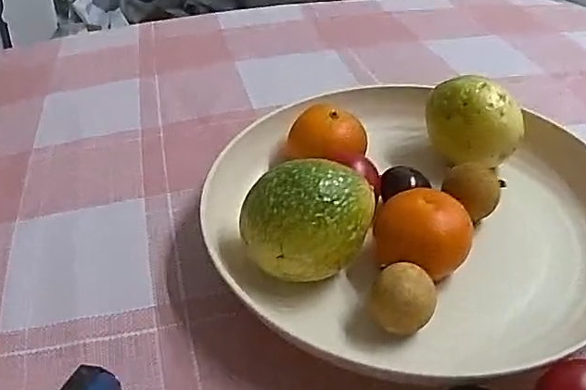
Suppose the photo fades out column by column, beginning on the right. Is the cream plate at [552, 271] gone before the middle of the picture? Yes.
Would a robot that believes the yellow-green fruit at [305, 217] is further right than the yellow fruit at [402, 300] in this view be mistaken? Yes.
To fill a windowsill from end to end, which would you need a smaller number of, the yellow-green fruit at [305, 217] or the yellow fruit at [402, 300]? The yellow-green fruit.
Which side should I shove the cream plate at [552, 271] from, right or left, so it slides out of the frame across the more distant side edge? Right.
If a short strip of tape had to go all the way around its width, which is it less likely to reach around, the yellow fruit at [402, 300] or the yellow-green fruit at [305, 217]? The yellow-green fruit.
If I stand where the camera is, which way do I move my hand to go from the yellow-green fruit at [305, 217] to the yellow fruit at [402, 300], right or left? Right.
